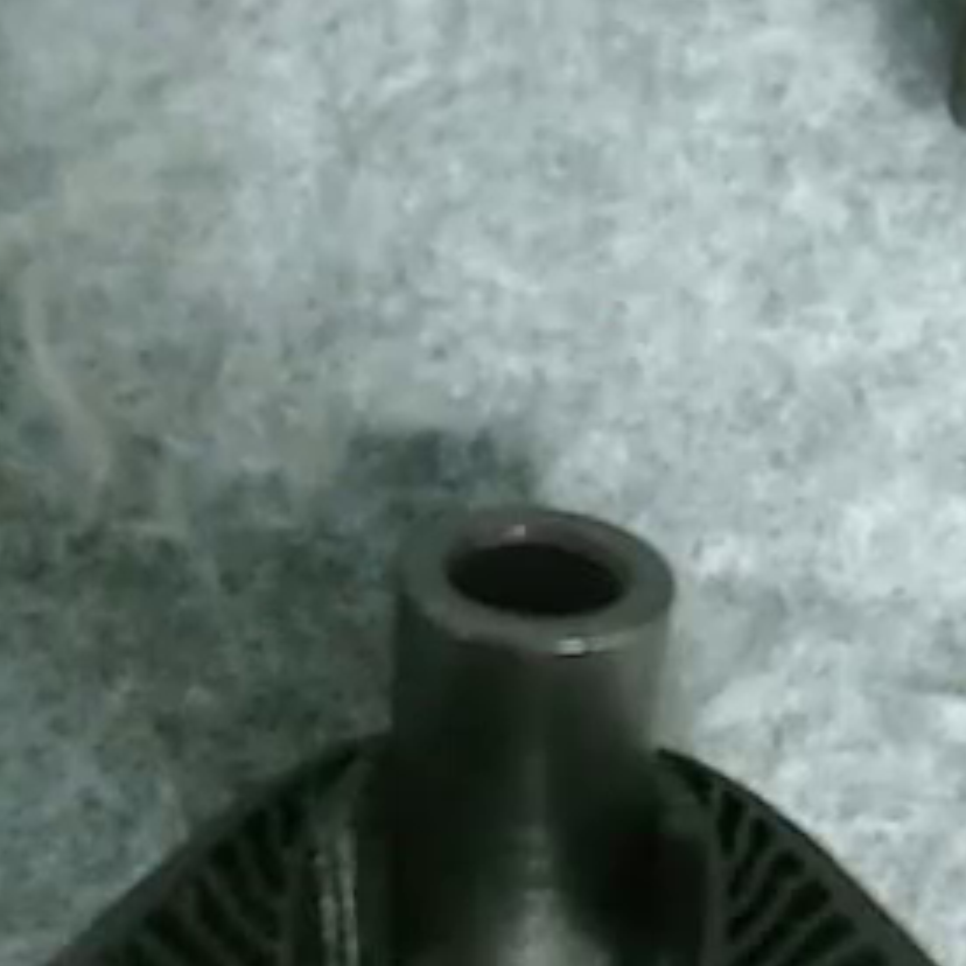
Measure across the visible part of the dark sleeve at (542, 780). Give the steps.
Physical size ≈ 2.1 cm
Edge pixels: (362, 780), (666, 780)
Apparent size = 666 − 362 = 304 px
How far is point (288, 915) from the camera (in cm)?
9.8
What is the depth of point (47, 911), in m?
0.118
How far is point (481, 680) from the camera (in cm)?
9.6
